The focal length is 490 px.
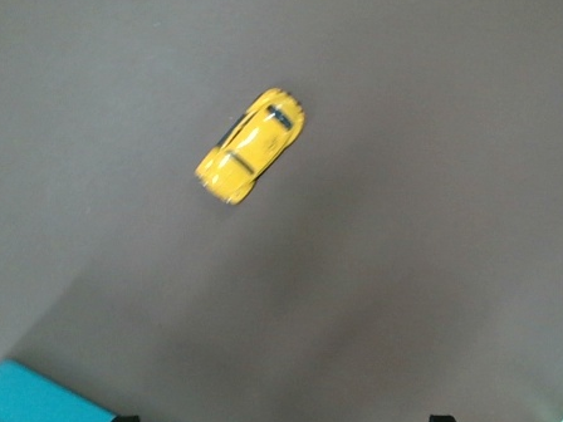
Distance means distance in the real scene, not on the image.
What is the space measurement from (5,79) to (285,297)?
289 millimetres

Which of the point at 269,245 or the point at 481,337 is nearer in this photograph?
the point at 269,245

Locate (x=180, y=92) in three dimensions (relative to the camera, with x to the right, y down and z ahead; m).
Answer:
(-0.082, -0.097, 0.413)

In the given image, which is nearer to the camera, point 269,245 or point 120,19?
point 120,19

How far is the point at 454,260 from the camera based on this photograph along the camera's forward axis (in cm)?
47.6

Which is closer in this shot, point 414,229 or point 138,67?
point 138,67

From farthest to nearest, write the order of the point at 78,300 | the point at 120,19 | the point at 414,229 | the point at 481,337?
1. the point at 481,337
2. the point at 414,229
3. the point at 78,300
4. the point at 120,19

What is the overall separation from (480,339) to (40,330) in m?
0.428

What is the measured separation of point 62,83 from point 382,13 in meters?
0.269

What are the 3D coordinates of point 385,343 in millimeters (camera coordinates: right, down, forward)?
(105, 135, 482)

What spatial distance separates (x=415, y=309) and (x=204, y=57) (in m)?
0.308

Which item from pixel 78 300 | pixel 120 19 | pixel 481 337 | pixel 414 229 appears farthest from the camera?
pixel 481 337

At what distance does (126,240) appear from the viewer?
42.8 centimetres

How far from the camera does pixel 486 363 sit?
1.657 feet

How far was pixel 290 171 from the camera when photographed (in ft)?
1.435

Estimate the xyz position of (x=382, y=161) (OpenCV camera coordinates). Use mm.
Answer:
(94, -45, 447)

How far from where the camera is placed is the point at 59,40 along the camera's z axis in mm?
394

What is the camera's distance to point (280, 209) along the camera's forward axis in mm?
442

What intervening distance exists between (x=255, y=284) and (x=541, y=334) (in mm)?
322

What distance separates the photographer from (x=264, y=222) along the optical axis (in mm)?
443

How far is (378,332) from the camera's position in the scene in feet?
1.571

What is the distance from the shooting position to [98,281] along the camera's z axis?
43.1 centimetres

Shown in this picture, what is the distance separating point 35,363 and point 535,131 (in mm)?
513
